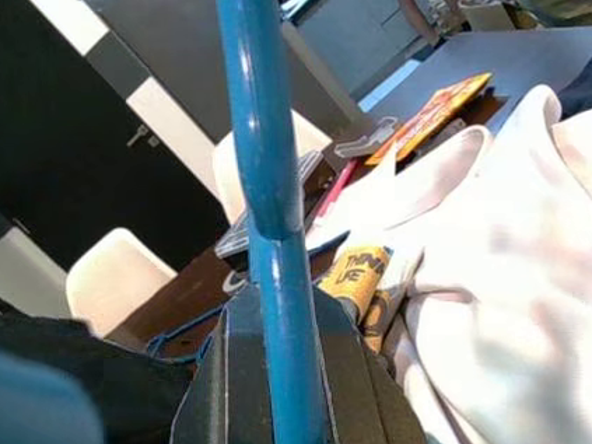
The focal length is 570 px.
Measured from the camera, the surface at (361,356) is 8.2 centimeters away.
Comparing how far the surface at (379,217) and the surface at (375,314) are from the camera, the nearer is the surface at (375,314).
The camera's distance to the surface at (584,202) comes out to 20.6 centimeters.
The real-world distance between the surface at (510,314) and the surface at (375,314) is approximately 6.1 centimeters.
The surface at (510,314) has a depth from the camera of 20.6 centimeters.
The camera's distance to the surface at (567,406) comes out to 17.6 centimeters.
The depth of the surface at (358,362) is 8.0 centimeters.
